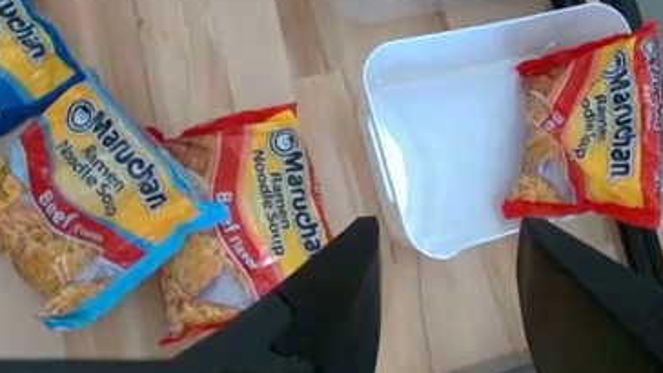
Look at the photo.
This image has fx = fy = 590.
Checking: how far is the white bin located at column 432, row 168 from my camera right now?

43 centimeters.

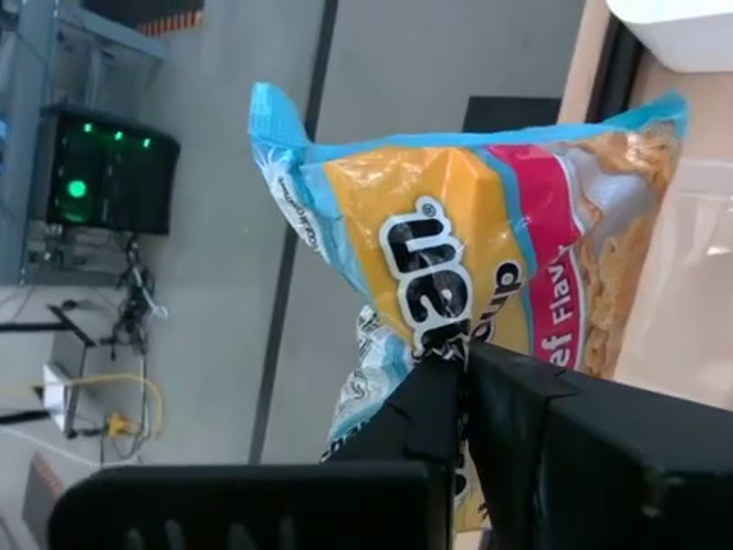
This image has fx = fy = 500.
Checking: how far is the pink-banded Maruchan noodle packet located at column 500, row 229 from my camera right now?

11 centimeters.

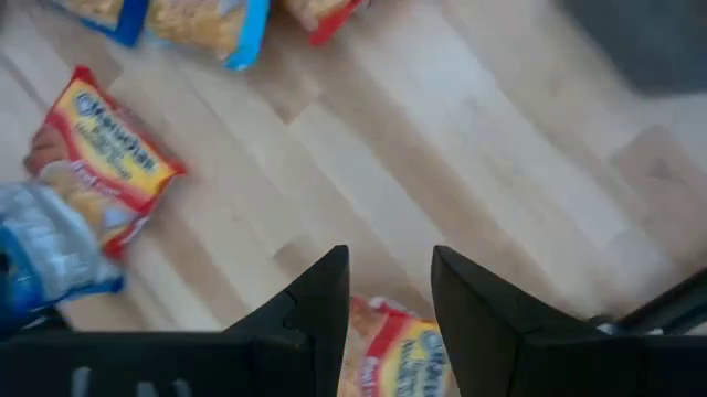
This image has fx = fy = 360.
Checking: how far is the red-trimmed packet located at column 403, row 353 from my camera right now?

28 centimeters.

